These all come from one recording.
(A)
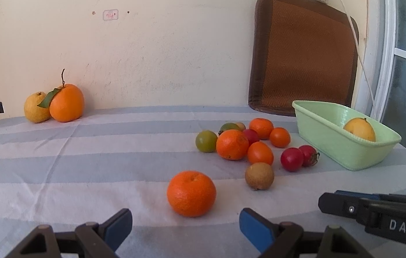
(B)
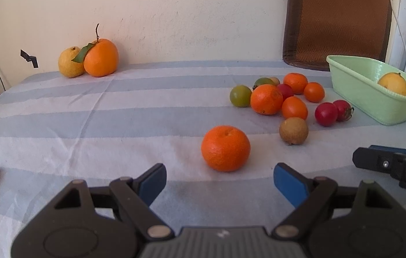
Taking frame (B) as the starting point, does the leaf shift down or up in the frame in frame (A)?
down
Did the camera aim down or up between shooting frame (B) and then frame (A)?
up
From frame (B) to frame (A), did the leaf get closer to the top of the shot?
no
